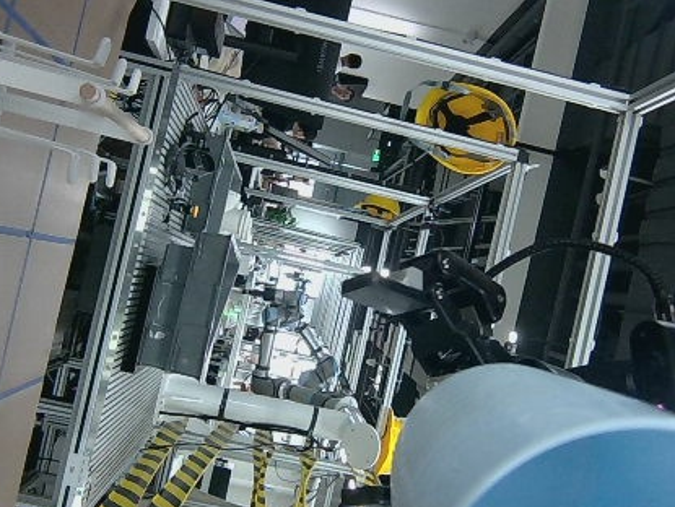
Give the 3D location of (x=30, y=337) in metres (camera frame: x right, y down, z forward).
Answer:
(-0.476, 0.130, 1.167)

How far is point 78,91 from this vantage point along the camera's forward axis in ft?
2.030

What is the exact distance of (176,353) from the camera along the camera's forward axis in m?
2.265

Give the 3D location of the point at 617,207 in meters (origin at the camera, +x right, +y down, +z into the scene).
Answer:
(0.511, -0.084, 1.381)

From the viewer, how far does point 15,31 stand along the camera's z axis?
868mm

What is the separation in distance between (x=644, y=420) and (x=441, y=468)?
1.50 inches

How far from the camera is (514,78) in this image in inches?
52.56

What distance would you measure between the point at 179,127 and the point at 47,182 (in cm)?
103.2

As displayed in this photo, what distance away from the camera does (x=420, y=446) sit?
0.165 metres

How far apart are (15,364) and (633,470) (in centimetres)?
110.0

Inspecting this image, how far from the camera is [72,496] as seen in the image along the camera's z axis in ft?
6.063

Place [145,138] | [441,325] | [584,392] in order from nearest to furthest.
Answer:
[584,392], [441,325], [145,138]

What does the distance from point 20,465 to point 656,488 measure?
129.2 cm

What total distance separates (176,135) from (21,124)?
1.143 meters

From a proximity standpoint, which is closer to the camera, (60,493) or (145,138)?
(145,138)

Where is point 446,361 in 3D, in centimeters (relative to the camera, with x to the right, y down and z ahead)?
(5.6, 5.6, 38.7)

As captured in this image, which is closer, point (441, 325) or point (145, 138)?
point (441, 325)

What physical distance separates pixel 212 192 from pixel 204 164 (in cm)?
8.8

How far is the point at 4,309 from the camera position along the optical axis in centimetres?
102.3

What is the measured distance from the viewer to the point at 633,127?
1.355m

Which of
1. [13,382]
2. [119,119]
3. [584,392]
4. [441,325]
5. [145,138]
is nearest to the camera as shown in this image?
[584,392]

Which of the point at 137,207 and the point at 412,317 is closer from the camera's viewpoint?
the point at 412,317

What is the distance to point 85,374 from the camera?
181.4 centimetres
